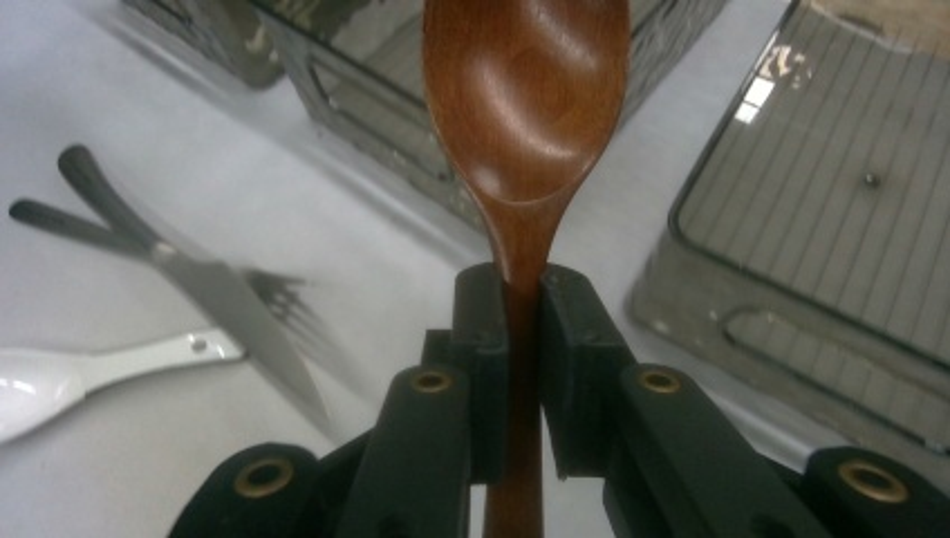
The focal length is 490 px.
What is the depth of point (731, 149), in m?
0.255
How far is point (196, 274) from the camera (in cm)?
22.5
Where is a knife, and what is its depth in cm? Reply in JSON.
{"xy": [209, 283], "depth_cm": 22.2}
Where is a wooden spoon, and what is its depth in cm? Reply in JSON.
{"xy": [523, 57], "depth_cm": 7.9}
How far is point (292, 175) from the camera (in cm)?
26.3
